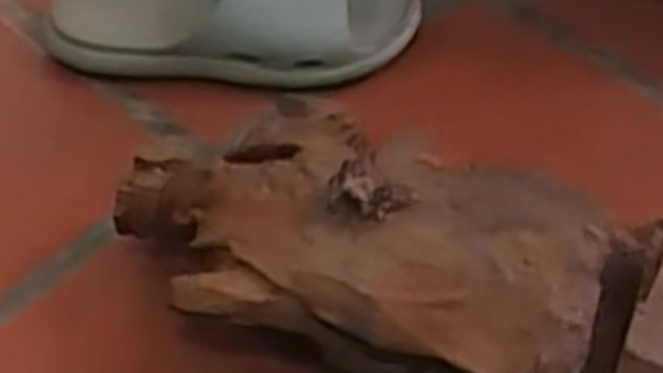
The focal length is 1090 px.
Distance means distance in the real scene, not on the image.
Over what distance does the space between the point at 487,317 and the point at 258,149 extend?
0.16m

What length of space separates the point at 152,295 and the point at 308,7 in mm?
247

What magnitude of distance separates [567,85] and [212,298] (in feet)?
1.04

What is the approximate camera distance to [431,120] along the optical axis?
733mm

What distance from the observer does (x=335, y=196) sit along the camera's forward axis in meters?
0.55

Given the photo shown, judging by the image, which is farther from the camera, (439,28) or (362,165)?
(439,28)

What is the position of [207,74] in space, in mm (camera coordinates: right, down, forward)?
(-82, -74, 726)

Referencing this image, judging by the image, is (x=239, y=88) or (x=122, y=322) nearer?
(x=122, y=322)

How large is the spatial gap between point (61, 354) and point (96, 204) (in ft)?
0.34

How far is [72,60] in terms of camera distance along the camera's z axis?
0.74m

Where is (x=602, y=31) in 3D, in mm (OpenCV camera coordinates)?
(185, -106, 754)

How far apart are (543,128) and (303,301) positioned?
0.26m

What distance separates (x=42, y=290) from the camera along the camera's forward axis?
623 mm

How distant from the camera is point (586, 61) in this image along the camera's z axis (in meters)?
0.75

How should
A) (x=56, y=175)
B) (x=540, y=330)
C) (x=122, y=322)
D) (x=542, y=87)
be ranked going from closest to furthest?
(x=540, y=330) < (x=122, y=322) < (x=56, y=175) < (x=542, y=87)

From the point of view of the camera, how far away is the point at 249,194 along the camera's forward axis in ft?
1.90

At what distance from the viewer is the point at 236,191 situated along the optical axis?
22.88 inches

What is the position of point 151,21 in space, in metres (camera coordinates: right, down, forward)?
(-0.120, -0.110, 0.733)

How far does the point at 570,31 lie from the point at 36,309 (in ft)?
1.33

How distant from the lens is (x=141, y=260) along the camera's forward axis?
24.96 inches

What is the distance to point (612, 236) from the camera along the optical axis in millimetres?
540

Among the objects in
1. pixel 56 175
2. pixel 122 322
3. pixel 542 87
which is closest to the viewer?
pixel 122 322

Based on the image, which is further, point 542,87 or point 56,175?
point 542,87
